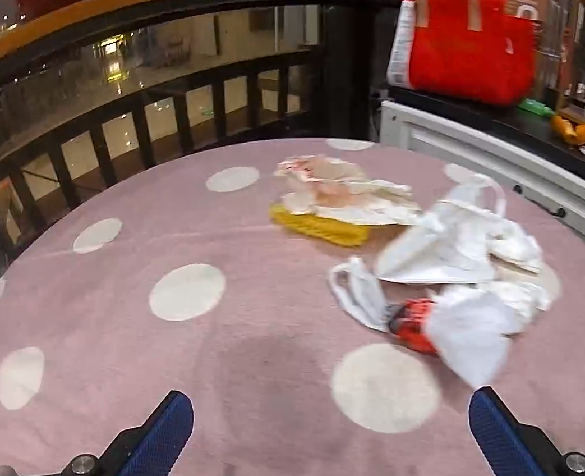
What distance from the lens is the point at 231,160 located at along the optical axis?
0.49 meters

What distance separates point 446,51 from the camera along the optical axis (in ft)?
1.84

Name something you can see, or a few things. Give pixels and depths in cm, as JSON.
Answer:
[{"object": "pink dotted tablecloth", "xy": [229, 355], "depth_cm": 23.0}]

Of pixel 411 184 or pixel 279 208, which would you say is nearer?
pixel 279 208

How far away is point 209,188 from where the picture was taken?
43.1cm

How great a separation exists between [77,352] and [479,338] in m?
0.30

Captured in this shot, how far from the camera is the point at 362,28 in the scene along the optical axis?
3.379 ft

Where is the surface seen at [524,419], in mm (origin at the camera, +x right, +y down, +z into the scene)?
(149, 113, 163)

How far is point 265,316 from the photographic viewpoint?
256 millimetres

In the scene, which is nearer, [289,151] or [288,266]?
[288,266]

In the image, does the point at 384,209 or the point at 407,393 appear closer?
the point at 407,393

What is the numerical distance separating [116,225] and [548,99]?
0.99 meters

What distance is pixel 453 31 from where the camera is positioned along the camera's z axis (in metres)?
0.53

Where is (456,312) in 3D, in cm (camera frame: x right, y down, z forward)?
(10.0, 4.4, 19.1)

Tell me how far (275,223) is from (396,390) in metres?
0.21

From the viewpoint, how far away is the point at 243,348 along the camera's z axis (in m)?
0.23

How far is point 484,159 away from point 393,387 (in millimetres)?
536

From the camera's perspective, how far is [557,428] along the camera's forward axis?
0.15m
